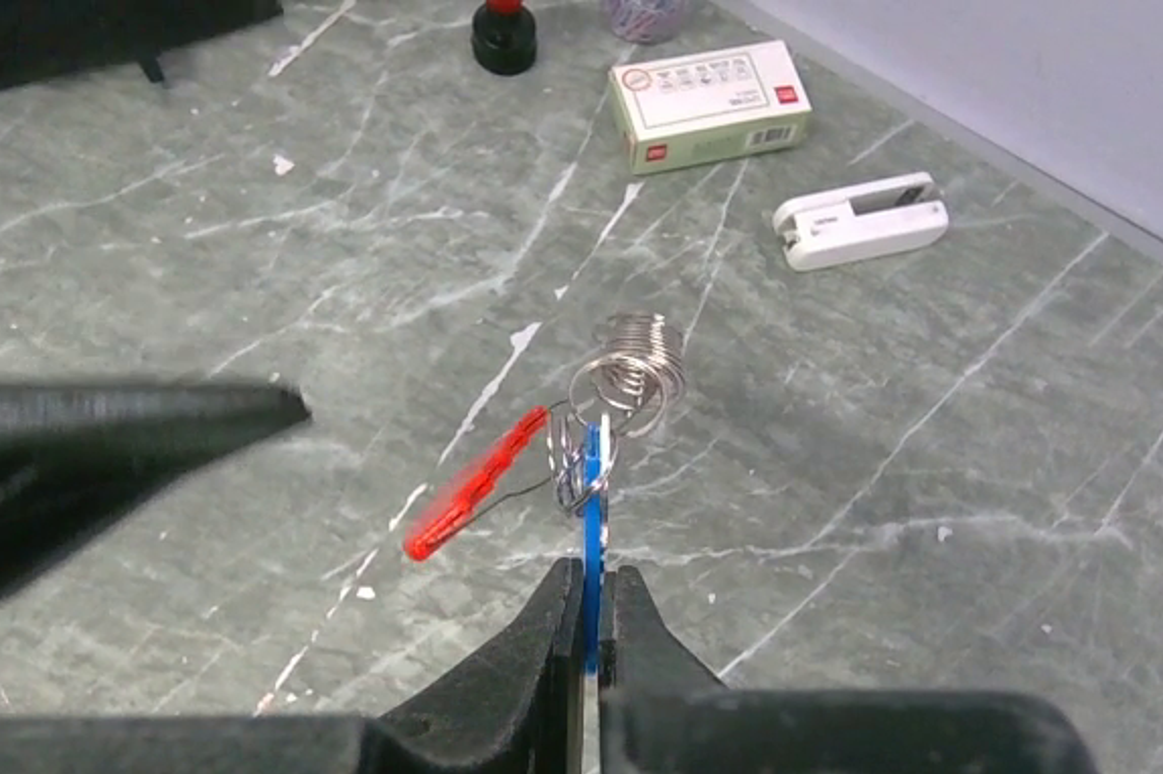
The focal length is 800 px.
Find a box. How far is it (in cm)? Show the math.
Location: (718, 106)
Endpoints: (619, 122), (803, 90)
Size in pixels = sqrt((803 - 619)**2 + (122 - 90)**2) = 187 px
Actual size ~ 11.4 cm
Depth = focal length * actual size / size in pixels = 800 * 11.4 / 187 = 48.8 cm
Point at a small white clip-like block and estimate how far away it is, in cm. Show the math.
Location: (896, 213)
Endpoints: (782, 238), (942, 205)
Size in pixels = sqrt((942 - 782)**2 + (238 - 205)**2) = 163 px
Actual size ~ 10.0 cm
Depth = focal length * actual size / size in pixels = 800 * 10.0 / 163 = 49.1 cm
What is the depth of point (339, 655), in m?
0.391
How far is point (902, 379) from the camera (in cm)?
47.5
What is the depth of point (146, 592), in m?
0.388
